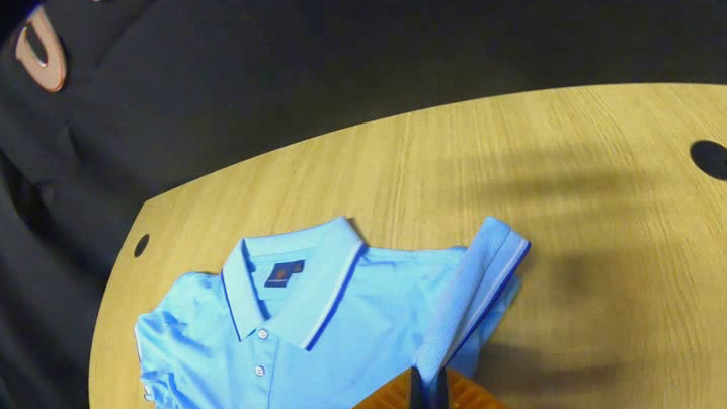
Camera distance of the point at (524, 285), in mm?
174mm

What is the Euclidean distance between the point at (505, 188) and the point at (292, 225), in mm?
205mm

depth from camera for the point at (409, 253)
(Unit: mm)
225mm

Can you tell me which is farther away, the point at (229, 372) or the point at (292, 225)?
The point at (292, 225)

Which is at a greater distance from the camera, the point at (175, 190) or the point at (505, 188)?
The point at (175, 190)

